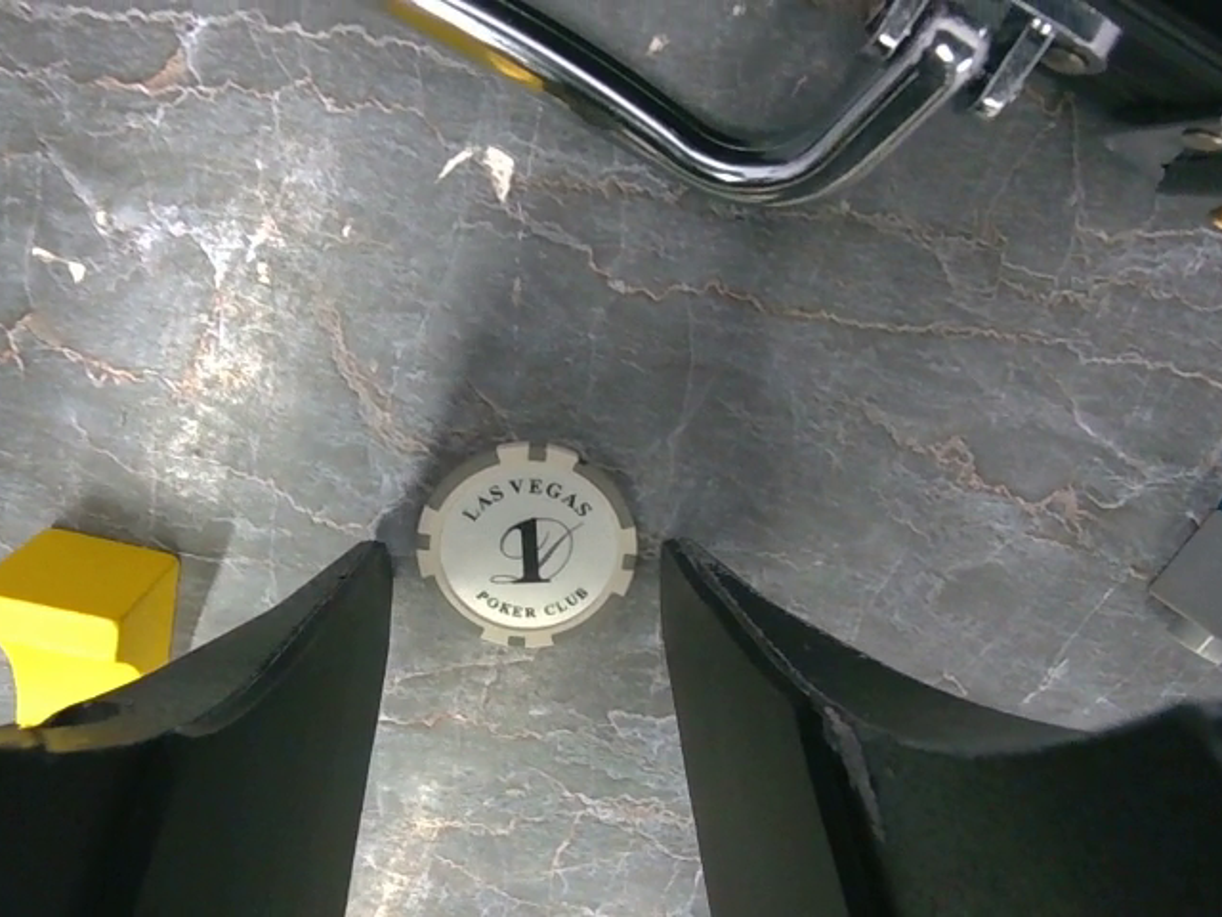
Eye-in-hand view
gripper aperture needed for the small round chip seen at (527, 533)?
around 3.7 cm

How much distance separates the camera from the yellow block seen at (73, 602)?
around 13.2 cm

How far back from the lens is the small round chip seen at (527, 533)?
around 14.9 cm

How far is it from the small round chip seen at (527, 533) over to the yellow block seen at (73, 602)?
around 7.6 cm

